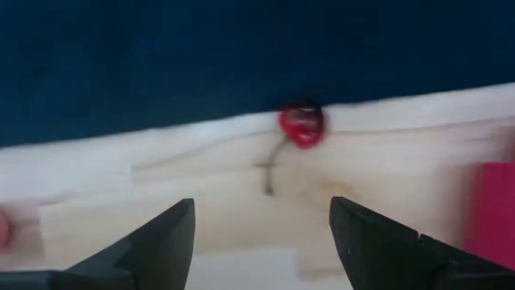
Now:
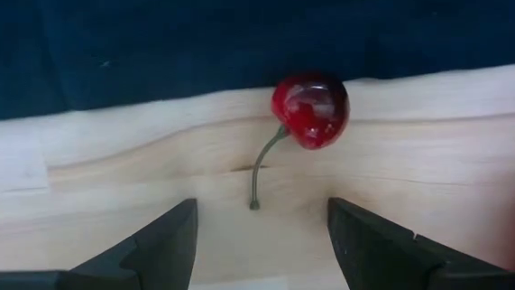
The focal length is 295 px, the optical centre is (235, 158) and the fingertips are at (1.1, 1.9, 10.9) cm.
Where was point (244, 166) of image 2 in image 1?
[260, 163]
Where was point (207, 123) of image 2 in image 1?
[235, 135]
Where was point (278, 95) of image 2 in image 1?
[281, 116]
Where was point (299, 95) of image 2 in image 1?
[295, 115]
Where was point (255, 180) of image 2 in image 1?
[268, 173]
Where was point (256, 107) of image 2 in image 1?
[266, 124]
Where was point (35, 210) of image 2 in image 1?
[122, 196]
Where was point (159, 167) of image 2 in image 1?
[204, 165]
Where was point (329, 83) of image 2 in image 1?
[315, 107]
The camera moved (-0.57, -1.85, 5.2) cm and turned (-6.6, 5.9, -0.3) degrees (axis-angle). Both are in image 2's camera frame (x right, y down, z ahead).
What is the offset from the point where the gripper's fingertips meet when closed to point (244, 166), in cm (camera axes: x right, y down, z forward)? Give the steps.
Same point in image 1: (260, 163)
Lens distortion: small
Without the rotation = (260, 163) rotated by (6.6, -5.9, 0.3) degrees = (230, 129)
Parallax in y = 129 - 166 = -37 px
Pixels from centre = 129 - 158 = -29 px
Depth = (focal length * move down - pixels from centre * move ahead) / parallax = (295 * (-1.85) - (-29) * 5.2) / (-37) = (-545.75 - (-150.8)) / (-37) = -394.95 / (-37) = 10.7 cm
Right of the camera = (x - centre x) * depth / focal length = (244 - 235) * 10.7 / 295 = 0.3 cm
Down from the camera = (y - centre y) * depth / focal length = (166 - 158) * 10.7 / 295 = 0.3 cm
From the fingertips = (right, down, depth) - fingertips = (0.3, 0.3, 10.7) - (1.1, 1.9, 10.9) = (-0.8, -1.6, -0.2) cm
Between the fingers? maybe
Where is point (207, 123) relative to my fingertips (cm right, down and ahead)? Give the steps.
Same point in image 1: (235, 135)
Lens distortion: small
Without the rotation = (235, 135) rotated by (6.6, -5.9, 0.3) degrees = (204, 100)
Parallax in y = 100 - 123 = -23 px
Pixels from centre = 100 - 158 = -58 px
Depth = (focal length * move down - pixels from centre * move ahead) / parallax = (295 * (-1.85) - (-58) * 5.2) / (-23) = (-545.75 - (-301.6)) / (-23) = -244.15 / (-23) = 10.6 cm
Right of the camera = (x - centre x) * depth / focal length = (207 - 235) * 10.6 / 295 = -1.0 cm
Down from the camera = (y - centre y) * depth / focal length = (123 - 158) * 10.6 / 295 = -1.3 cm
From the fingertips = (right, down, depth) - fingertips = (-1.0, -1.3, 10.6) - (1.1, 1.9, 10.9) = (-2.1, -3.2, -0.3) cm
Between the fingers? no
